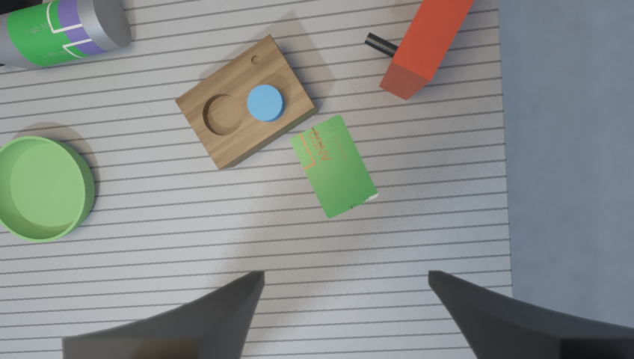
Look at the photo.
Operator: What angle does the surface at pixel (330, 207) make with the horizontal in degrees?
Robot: 0
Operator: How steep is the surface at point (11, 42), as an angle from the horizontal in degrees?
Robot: 22
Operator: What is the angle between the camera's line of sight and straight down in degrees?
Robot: 7
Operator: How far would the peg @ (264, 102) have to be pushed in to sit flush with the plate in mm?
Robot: 14
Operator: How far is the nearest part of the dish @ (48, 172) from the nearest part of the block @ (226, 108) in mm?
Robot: 121
